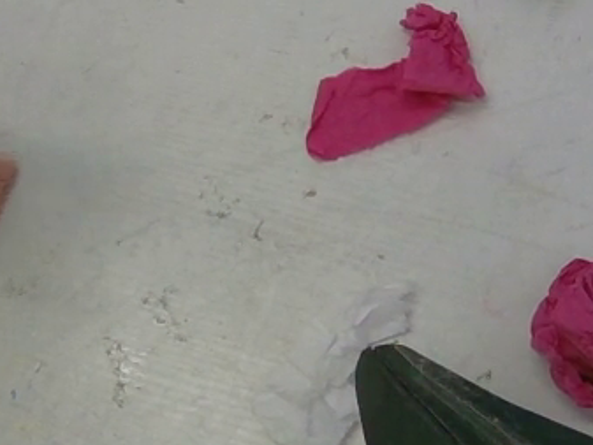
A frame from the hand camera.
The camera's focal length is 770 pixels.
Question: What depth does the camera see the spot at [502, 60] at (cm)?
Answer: approximately 36.5 cm

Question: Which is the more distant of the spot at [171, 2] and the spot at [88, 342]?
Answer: the spot at [171, 2]

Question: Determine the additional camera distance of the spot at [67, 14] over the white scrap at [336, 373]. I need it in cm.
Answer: approximately 10.1 cm

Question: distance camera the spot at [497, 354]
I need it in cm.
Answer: approximately 31.5 cm

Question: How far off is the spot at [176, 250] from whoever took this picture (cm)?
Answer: approximately 34.7 cm

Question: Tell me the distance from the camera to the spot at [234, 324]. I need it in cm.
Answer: approximately 33.0 cm

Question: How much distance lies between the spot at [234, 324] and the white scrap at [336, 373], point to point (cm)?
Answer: approximately 5.1 cm

